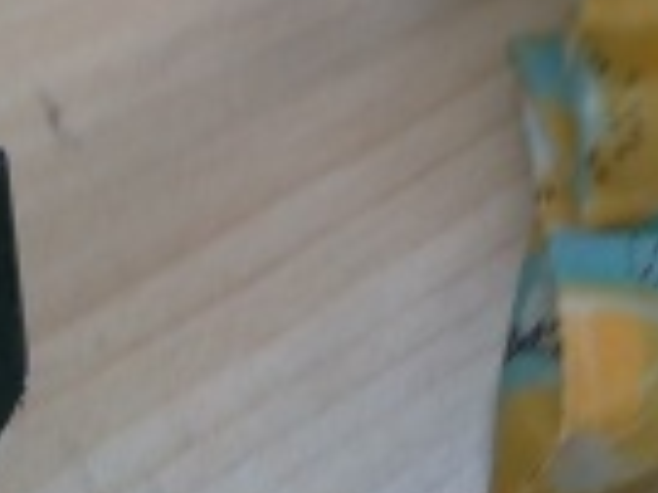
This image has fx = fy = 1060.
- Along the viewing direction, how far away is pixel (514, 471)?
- Along the camera's viewing axis, pixel (514, 471) is 5.9 inches out.
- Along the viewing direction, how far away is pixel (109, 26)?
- Along the camera's viewing axis, pixel (109, 26) is 8.4 inches out.
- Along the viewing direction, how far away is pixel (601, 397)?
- Along the camera's viewing axis, pixel (601, 397) is 5.7 inches out.
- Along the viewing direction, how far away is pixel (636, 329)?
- Along the camera's viewing axis, pixel (636, 329) is 5.8 inches out.
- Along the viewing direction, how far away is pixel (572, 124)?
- Along the camera's viewing axis, pixel (572, 124) is 6.9 inches out.
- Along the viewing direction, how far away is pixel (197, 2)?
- Along the camera's viewing axis, pixel (197, 2) is 8.5 inches out.
